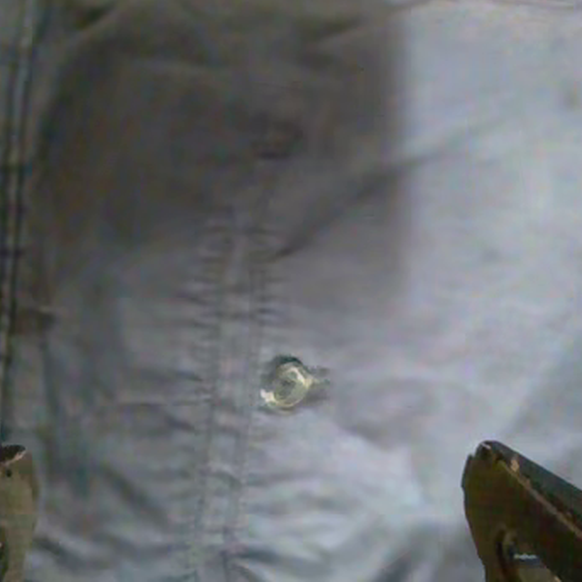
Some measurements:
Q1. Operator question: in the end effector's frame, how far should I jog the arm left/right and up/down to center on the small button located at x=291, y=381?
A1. Move the gripper 1.4 cm right and 4.5 cm down.

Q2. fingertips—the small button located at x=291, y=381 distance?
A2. Around 9.8 cm, I'd say.

